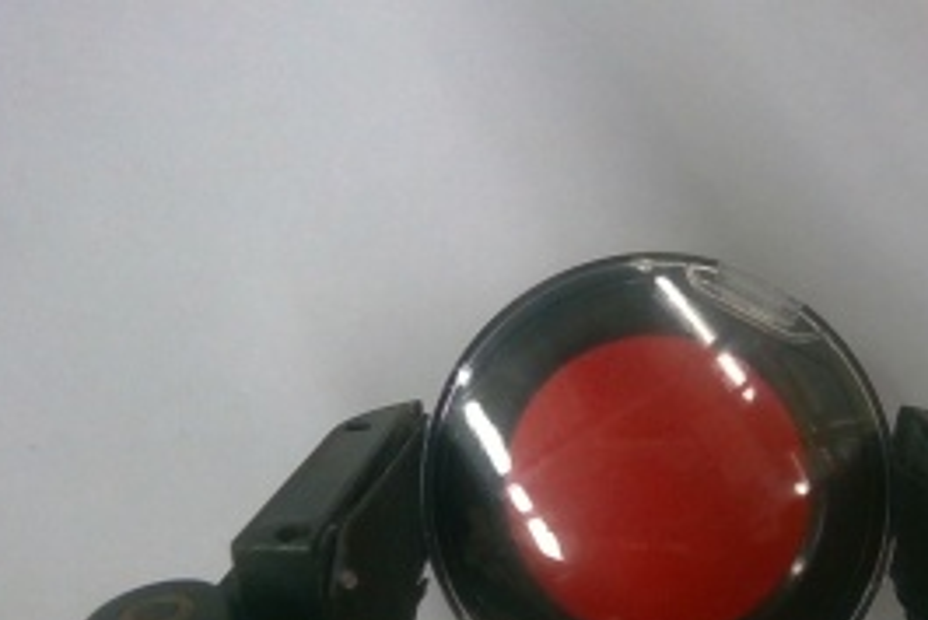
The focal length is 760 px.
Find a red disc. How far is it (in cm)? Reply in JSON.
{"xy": [656, 488], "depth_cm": 8.4}
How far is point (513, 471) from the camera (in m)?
0.084
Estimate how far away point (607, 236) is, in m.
0.150
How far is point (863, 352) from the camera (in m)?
0.147
